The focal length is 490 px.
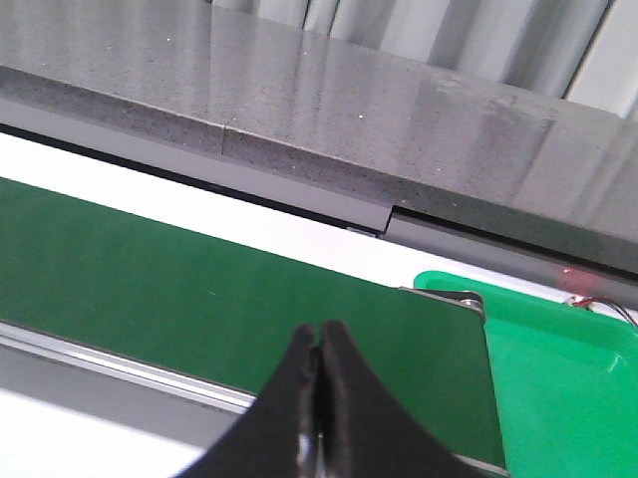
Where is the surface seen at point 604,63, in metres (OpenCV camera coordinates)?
(0.596, -0.339, 1.021)

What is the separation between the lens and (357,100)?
774 millimetres

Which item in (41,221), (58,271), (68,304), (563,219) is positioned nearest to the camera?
(68,304)

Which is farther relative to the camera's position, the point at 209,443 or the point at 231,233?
the point at 231,233

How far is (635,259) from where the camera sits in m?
0.568

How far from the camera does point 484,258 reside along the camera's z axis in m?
0.620

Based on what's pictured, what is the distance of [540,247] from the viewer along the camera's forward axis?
60.3 cm

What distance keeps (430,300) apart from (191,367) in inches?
8.43

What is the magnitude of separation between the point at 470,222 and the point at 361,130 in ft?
0.635

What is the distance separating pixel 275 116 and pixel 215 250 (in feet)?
0.909

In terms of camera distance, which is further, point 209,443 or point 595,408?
point 595,408

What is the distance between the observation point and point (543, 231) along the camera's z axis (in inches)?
22.56

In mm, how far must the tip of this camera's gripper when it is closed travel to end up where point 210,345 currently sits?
242

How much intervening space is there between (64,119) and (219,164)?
0.204 metres

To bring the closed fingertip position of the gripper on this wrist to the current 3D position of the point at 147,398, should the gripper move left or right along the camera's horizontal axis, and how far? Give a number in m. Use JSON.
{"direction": "left", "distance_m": 0.118}

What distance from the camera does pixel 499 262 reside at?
2.026ft

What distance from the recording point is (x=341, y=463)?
0.209 feet

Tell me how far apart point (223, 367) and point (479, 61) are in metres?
0.966

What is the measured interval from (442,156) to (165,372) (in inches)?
18.30

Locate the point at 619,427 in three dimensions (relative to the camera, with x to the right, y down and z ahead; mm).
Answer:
(276, 182, 449)

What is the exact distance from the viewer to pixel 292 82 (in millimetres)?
779

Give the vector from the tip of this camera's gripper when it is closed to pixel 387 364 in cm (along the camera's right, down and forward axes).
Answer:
(4.9, 6.9, 24.4)

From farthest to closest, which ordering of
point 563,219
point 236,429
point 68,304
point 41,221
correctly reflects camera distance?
point 563,219 → point 41,221 → point 68,304 → point 236,429

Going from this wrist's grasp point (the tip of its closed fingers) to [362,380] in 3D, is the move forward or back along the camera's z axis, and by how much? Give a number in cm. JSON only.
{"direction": "back", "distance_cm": 3.2}

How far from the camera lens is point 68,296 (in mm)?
352

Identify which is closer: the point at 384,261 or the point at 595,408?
the point at 595,408

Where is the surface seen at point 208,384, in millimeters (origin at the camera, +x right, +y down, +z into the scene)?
(-69, 101, 316)
